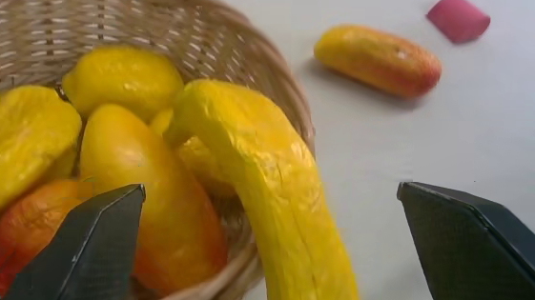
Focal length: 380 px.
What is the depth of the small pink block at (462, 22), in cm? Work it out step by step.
Real size ≈ 6.2 cm
Opposite edges: (439, 1), (479, 37)
Apparent size = √((479 - 439)² + (37 - 1)²) = 54 px
Distance from the camera = focal length · real size / apparent size = 380 · 6.2 / 54 = 43.6 cm
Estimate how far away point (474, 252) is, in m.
0.070
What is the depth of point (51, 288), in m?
0.058
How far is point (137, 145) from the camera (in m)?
0.172
